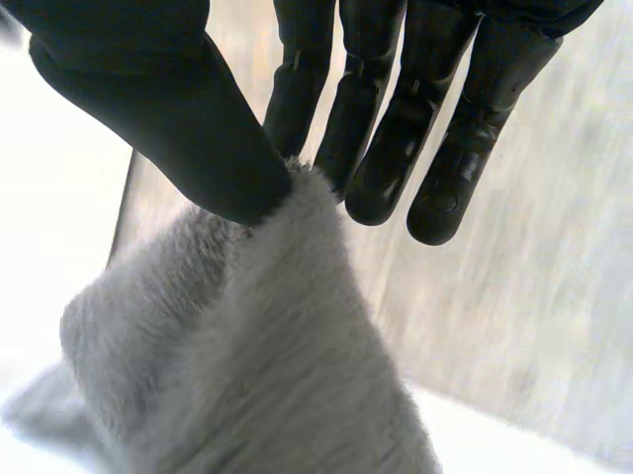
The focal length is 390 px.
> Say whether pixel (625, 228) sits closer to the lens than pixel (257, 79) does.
Yes
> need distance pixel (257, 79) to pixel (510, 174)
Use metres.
Roughly 0.443 metres
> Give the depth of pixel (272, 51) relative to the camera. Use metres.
Roughly 0.672 metres
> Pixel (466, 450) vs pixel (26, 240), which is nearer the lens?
Pixel (466, 450)
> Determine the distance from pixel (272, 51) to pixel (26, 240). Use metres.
Roughly 0.532 metres
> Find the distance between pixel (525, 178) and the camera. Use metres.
Roughly 0.497 metres
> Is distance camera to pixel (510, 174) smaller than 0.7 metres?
Yes
